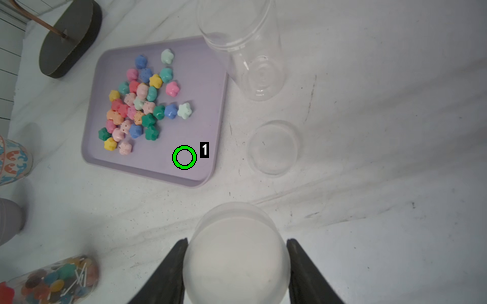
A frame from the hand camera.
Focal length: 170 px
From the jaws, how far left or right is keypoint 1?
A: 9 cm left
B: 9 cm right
A: 9 cm left

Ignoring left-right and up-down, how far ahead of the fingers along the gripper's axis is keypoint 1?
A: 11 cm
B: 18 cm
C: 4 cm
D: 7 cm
B: 18 cm

